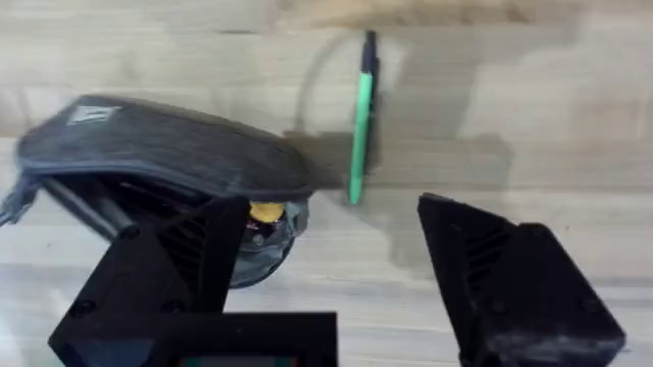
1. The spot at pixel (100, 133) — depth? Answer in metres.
Around 0.278 m.
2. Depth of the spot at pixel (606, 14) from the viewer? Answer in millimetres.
Around 278 mm.
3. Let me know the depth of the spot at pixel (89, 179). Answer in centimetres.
Around 28.5 cm.
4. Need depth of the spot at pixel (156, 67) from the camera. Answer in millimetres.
Around 328 mm.
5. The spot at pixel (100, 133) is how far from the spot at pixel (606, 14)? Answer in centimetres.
Around 38.7 cm.
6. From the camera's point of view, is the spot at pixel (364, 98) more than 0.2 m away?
Yes.
